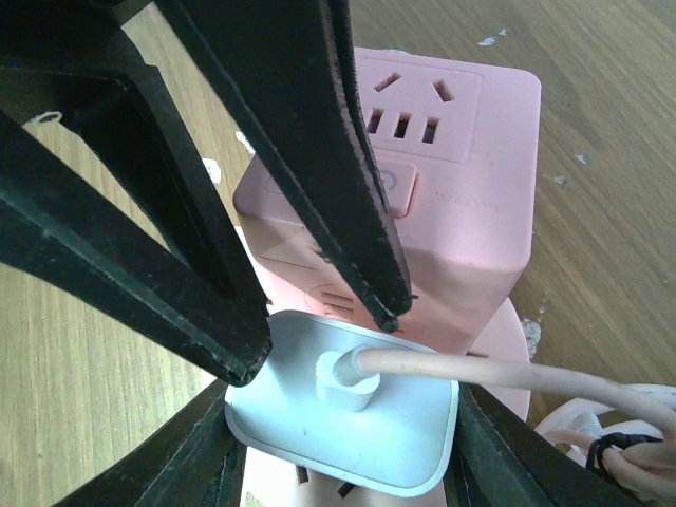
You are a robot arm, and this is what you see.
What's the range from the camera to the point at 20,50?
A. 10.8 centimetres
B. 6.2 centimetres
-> B.
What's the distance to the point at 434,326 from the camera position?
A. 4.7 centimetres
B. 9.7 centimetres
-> B.
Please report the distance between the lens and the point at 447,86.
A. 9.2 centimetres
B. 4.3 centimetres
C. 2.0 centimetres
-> A.
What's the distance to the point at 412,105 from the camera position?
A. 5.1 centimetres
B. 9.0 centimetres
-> B.
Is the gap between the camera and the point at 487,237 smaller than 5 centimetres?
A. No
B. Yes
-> A.
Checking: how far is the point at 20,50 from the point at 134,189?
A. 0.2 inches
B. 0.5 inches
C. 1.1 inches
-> C.
